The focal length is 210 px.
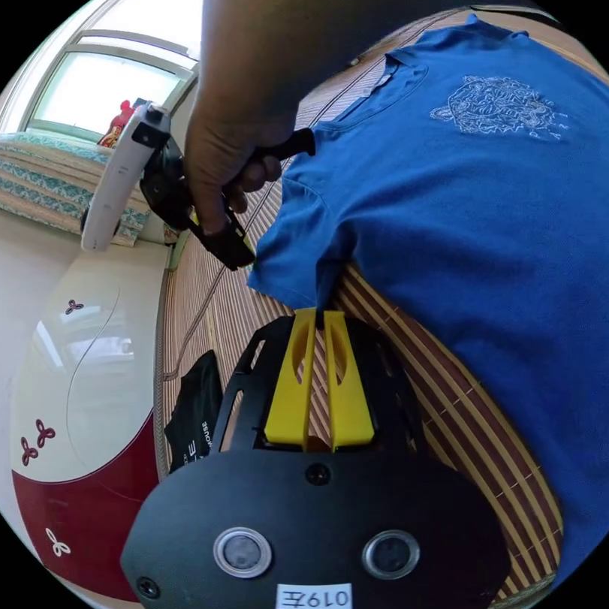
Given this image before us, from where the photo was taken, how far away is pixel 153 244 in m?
2.124

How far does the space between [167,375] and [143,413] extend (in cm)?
27.9

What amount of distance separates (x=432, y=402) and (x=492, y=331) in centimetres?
9.6

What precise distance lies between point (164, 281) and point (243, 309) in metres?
1.701

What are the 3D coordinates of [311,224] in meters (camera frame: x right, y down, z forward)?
(0.012, -0.144, 0.369)

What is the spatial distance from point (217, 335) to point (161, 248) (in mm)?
2188

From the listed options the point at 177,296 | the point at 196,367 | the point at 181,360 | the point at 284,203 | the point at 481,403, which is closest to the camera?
the point at 481,403

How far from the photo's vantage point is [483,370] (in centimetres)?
14.8

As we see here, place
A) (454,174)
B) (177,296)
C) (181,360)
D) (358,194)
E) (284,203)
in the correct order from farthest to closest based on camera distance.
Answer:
(177,296)
(181,360)
(284,203)
(358,194)
(454,174)

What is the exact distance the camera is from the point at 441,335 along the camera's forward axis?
0.188 metres

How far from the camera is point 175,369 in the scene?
3.541 feet

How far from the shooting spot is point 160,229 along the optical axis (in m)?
2.105

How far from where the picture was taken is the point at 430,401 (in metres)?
0.185

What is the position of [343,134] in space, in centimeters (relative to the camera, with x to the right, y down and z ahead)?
(8.5, -38.7, 38.8)

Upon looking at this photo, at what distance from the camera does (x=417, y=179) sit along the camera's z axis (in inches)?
9.51

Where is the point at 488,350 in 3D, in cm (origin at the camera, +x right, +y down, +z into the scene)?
(17.1, 4.1, 14.8)

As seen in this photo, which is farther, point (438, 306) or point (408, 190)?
point (408, 190)

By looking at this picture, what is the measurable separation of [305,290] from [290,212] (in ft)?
0.650

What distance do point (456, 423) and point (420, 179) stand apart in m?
0.304

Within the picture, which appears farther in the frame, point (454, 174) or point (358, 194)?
point (358, 194)

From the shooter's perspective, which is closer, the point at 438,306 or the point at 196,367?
the point at 438,306

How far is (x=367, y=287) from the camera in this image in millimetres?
275

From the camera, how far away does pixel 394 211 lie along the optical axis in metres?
0.250
